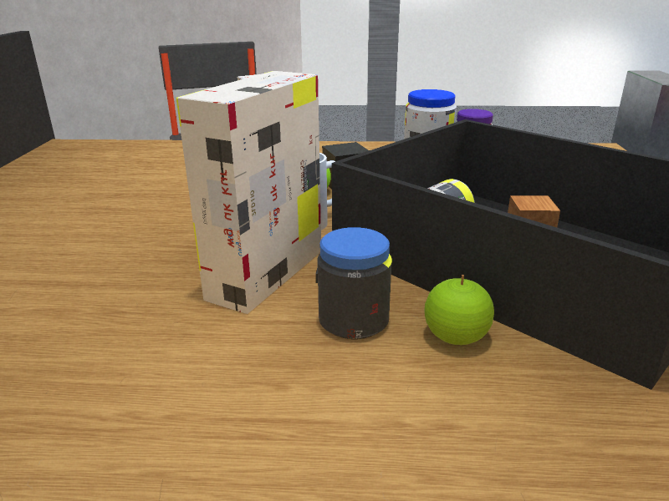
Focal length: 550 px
Which one is farther, camera-wise: the jar located at (354,282) or the point at (668,189)? the point at (668,189)
How far is the box located at (252,183) from where the picture was taken? 0.560 meters
Looking at this photo, what's the depth of the point at (355,331)? 0.550 meters
Measure the straight-line distance from the box located at (252,183) to the jar located at (354,282). 0.146 meters
What is the distance between the camera and the point at (147,369)? 0.522 meters
Which is more close to camera, the point at (176,126) or the point at (645,354)? the point at (645,354)
